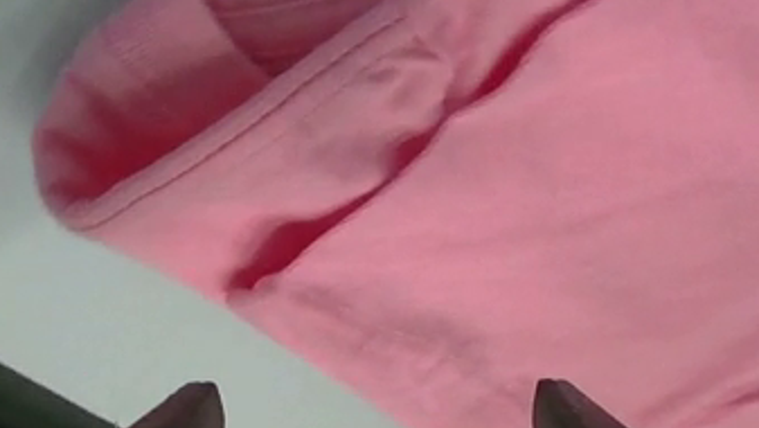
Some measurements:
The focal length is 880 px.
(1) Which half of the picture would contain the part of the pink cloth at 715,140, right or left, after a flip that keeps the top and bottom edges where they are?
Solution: left
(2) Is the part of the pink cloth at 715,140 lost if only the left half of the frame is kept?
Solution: yes
